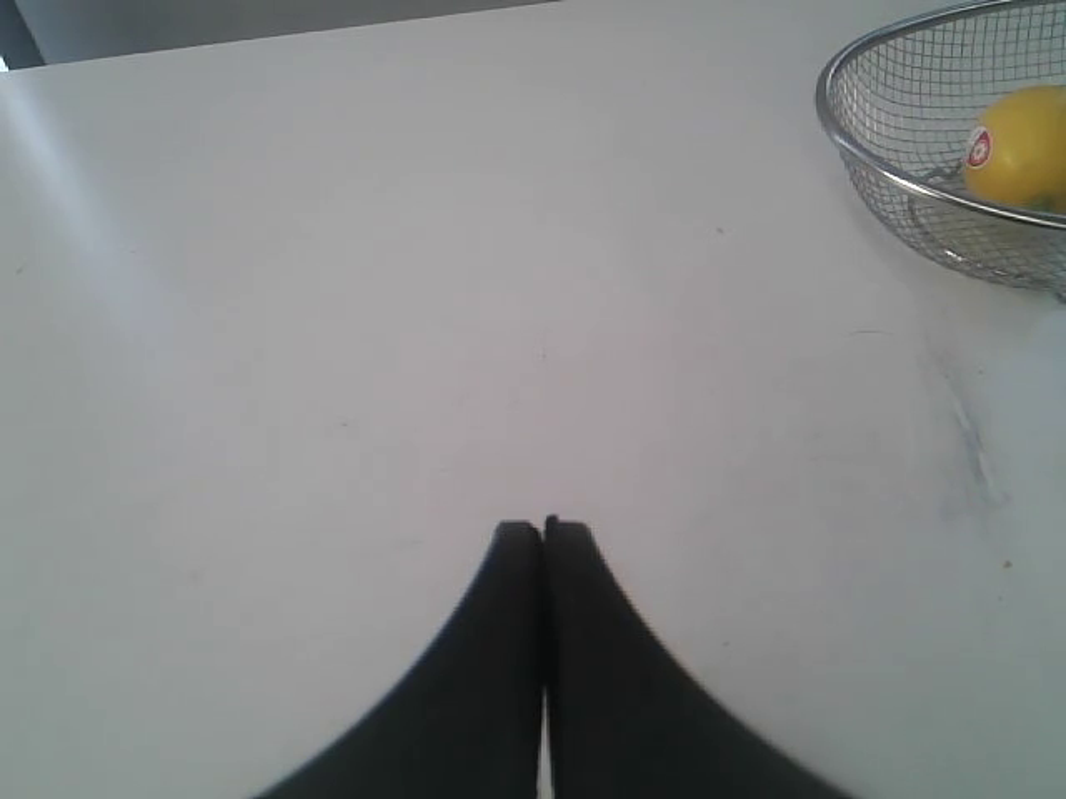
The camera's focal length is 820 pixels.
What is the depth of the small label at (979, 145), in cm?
35.1
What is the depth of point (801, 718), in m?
0.227
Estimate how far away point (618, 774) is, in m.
0.061
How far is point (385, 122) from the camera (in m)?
0.543
